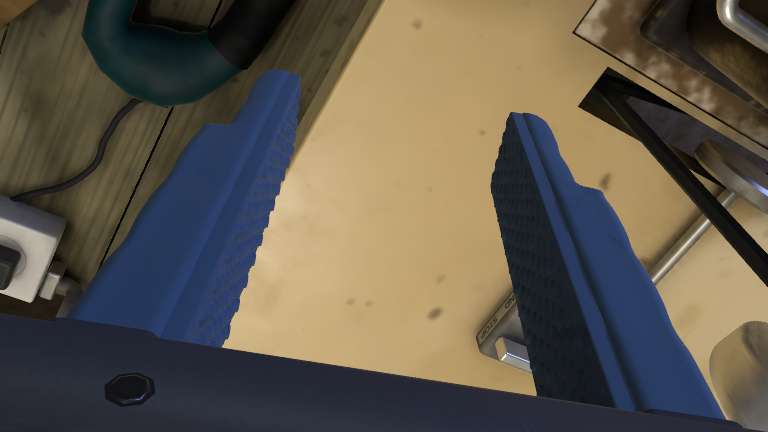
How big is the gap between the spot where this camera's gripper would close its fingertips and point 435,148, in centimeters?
19.6

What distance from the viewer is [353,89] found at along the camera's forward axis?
1.241 feet

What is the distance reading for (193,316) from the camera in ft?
0.331

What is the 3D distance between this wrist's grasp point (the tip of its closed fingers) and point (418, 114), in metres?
0.185

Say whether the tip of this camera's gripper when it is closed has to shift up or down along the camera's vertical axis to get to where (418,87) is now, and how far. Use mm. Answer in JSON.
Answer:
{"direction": "up", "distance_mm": 43}

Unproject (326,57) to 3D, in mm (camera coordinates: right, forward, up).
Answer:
(-49, 617, 134)

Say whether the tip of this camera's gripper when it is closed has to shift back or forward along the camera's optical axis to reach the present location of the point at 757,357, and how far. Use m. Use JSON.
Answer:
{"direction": "forward", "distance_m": 0.046}

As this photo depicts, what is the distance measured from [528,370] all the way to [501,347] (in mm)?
23

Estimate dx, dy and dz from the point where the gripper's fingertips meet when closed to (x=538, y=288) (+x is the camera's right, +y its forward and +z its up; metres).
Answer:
(0.026, -0.062, -0.038)

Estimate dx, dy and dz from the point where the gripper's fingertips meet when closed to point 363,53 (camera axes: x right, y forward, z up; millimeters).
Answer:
(-15, 161, 58)

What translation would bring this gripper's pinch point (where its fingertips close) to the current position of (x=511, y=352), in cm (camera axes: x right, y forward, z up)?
(7.3, 23.5, -10.7)

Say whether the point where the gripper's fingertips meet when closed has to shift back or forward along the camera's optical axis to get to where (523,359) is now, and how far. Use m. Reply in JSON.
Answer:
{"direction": "forward", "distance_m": 0.236}

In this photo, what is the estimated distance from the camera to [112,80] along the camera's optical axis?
1.846 feet

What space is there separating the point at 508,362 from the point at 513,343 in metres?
0.014

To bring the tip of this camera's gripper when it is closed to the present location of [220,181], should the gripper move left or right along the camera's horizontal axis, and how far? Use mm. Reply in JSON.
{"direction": "left", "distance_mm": 35}

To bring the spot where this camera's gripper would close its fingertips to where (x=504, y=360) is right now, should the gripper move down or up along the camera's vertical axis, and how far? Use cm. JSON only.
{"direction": "down", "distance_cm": 11.1}

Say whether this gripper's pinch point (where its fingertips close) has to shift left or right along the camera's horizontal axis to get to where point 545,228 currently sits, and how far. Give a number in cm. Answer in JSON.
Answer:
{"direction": "right", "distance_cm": 2.8}

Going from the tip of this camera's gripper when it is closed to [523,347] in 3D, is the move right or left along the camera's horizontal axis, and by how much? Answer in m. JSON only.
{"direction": "right", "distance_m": 0.083}

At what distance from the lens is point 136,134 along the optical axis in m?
0.641

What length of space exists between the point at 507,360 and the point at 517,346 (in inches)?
0.55
